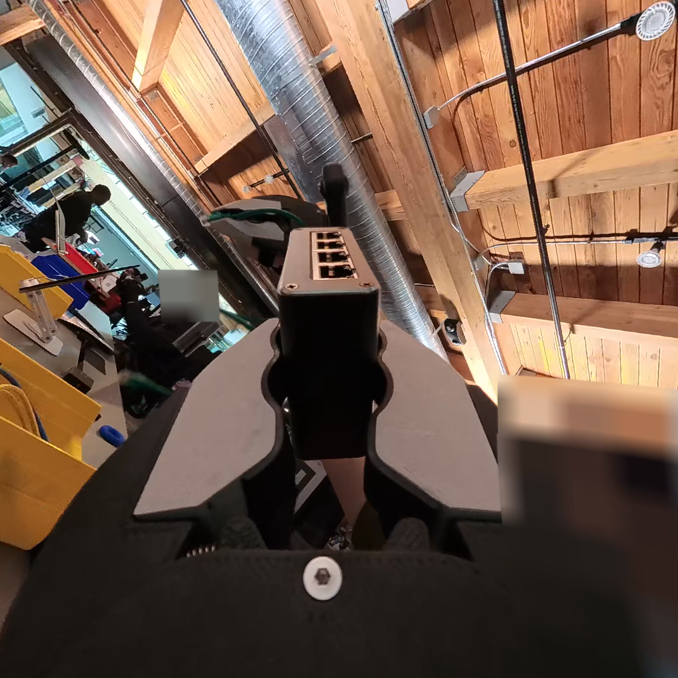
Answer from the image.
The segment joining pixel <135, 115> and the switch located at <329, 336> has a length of 6.63 meters.
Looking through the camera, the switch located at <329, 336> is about 0.09 meters away.
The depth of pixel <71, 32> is 4.48 meters.
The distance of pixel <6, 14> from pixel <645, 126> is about 6.94 meters.
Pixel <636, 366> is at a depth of 3.04 meters.
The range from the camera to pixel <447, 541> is 0.06 meters.
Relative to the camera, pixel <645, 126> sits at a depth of 1.92 meters.
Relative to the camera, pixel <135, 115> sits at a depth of 4.98 meters.
